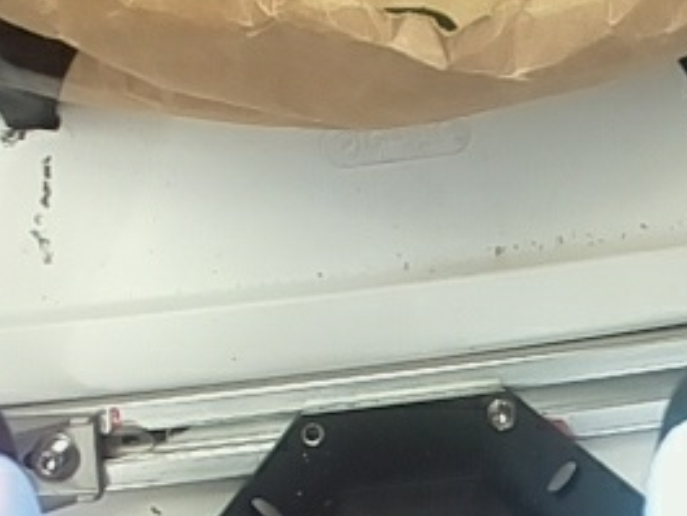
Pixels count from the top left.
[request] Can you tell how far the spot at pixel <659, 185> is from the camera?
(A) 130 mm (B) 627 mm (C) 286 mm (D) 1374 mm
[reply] (C) 286 mm
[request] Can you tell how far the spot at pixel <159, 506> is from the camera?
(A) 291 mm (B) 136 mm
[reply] (A) 291 mm
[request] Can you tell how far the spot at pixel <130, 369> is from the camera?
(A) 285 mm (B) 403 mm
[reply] (A) 285 mm
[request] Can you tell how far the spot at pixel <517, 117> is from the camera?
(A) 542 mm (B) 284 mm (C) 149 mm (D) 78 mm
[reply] (B) 284 mm
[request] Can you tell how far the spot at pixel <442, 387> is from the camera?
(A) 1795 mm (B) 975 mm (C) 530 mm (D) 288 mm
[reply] (D) 288 mm
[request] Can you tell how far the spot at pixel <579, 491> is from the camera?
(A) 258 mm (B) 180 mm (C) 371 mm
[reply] (A) 258 mm
